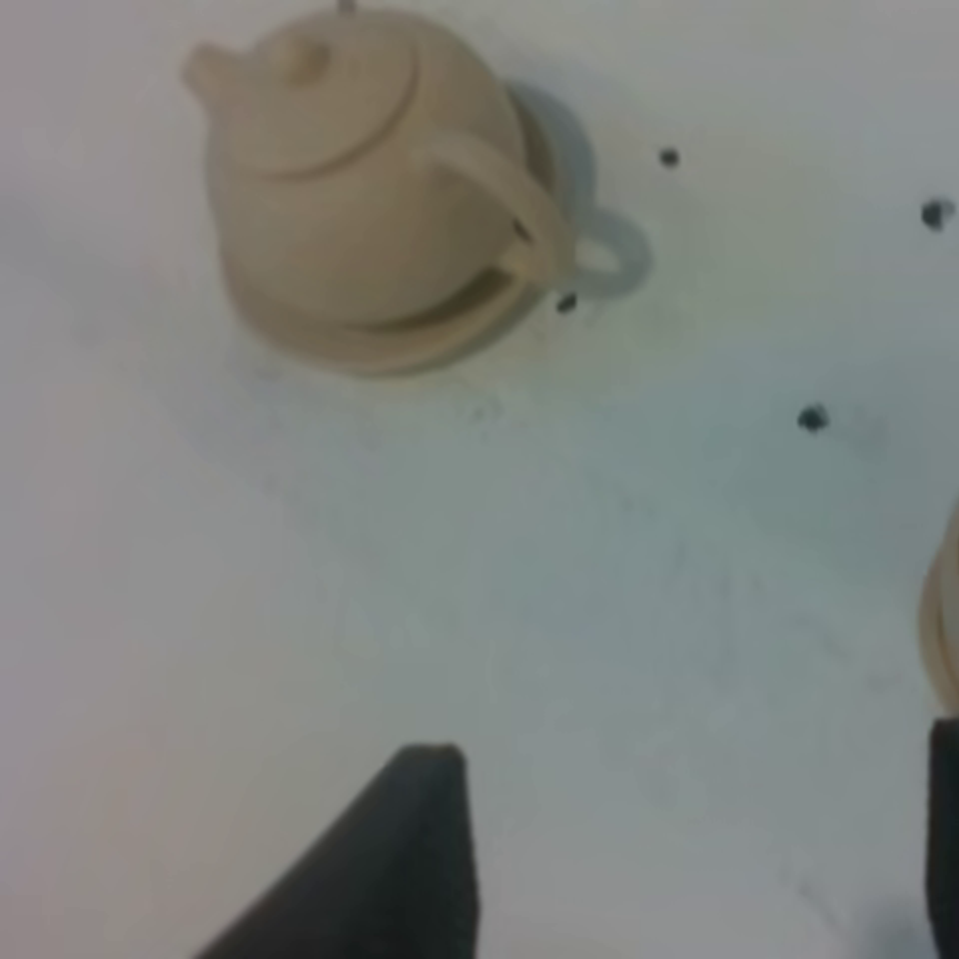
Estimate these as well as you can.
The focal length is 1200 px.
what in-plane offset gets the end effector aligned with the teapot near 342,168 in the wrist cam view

8 cm to the left, 3 cm up

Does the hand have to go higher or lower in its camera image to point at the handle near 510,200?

up

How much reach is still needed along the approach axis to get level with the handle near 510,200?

about 21 cm

